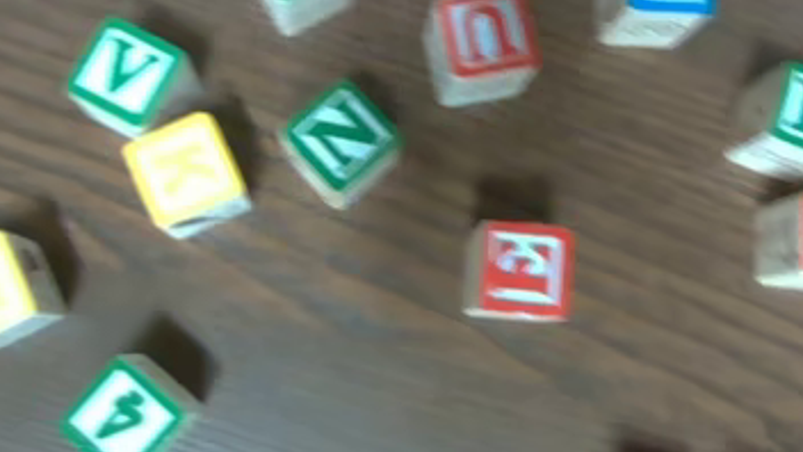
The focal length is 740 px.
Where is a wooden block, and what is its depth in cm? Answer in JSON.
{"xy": [338, 140], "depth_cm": 24.4}
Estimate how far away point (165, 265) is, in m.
0.267
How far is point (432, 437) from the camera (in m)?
0.263
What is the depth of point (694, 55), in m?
0.287
